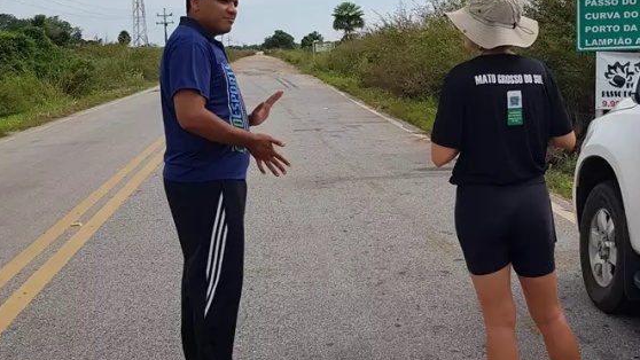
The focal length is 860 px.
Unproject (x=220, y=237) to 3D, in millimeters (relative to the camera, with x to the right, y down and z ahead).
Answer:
(-414, 244, 3790)

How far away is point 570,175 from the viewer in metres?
10.1

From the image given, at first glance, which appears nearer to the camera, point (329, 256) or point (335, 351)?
point (335, 351)

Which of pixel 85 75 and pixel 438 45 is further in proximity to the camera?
pixel 85 75

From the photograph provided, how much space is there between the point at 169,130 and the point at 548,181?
6.52m

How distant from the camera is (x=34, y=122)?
22191 millimetres

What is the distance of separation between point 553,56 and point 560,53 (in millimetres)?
174

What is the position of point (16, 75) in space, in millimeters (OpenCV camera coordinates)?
(-10029, -3549, 30322)

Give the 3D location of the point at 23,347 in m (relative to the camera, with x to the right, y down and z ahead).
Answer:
(-1.59, 0.91, 5.02)

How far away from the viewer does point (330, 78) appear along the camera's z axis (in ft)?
139

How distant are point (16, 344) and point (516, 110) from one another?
3.25 m

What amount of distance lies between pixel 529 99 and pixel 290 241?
14.0 feet

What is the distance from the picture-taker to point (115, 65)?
1716 inches

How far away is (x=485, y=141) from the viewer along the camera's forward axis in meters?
3.23

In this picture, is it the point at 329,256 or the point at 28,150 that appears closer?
the point at 329,256

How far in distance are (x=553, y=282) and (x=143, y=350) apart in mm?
2422

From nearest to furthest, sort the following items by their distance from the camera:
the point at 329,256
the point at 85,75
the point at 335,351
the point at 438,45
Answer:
1. the point at 335,351
2. the point at 329,256
3. the point at 438,45
4. the point at 85,75

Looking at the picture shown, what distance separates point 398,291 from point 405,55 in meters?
20.4

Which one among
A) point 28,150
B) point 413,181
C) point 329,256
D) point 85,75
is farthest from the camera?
point 85,75

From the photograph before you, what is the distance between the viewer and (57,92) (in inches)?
1228

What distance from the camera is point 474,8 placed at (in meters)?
3.30

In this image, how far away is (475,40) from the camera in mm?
3273

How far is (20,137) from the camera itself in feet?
61.2
